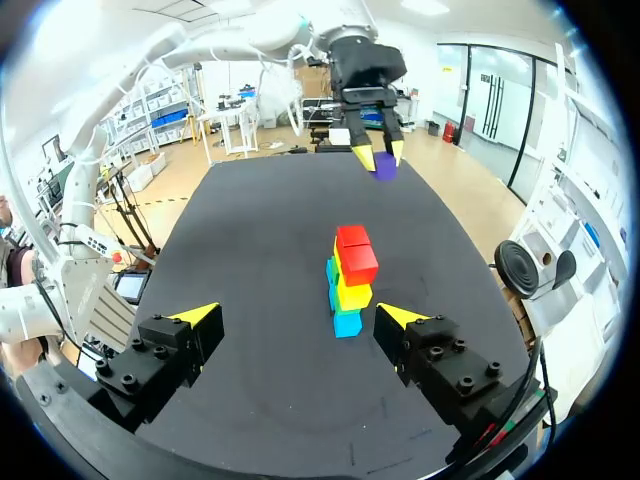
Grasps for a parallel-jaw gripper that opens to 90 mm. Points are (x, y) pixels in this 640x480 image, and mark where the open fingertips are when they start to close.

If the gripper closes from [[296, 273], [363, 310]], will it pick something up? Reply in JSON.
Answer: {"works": false, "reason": "slips"}

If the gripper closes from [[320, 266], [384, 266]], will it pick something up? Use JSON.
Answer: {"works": true}

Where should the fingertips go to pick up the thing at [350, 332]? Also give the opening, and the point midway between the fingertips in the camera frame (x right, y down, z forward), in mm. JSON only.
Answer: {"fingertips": [[321, 277], [383, 262]], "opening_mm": 77, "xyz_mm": [53, 42, 231]}

